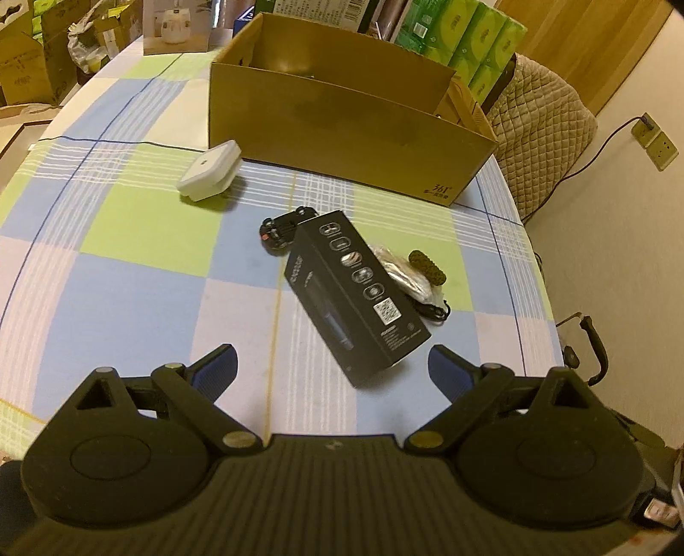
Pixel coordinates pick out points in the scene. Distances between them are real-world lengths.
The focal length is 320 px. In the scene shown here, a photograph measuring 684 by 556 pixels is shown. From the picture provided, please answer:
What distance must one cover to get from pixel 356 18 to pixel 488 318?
1.672 feet

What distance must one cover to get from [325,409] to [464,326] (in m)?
0.183

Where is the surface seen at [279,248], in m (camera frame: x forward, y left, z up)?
(0.312, 0.054, 0.023)

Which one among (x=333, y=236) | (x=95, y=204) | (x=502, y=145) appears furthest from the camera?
(x=502, y=145)

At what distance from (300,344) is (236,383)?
6.6 centimetres

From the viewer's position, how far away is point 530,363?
1.095 feet

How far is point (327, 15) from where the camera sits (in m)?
0.409

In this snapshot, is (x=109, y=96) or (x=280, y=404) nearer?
(x=280, y=404)

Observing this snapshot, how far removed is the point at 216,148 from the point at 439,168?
0.860 ft

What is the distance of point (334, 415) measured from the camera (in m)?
0.250

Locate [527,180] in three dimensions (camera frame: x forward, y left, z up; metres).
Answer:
(0.841, -0.607, 0.286)

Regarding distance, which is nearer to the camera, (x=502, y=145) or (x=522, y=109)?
(x=522, y=109)

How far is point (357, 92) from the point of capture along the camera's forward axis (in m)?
0.280

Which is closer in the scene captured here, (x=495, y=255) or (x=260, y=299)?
(x=260, y=299)

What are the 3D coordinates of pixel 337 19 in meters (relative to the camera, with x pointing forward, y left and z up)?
(0.415, -0.004, 0.426)

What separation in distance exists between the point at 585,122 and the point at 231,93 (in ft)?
3.131

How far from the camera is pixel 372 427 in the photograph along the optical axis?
0.829 feet

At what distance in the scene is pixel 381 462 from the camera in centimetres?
5.4

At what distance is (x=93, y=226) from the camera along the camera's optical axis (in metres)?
0.264

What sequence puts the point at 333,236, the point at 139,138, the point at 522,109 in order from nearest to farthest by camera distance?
the point at 333,236 < the point at 139,138 < the point at 522,109

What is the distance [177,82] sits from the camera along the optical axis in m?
0.409

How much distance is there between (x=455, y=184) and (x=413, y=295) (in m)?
0.181

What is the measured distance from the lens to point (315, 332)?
0.285 meters
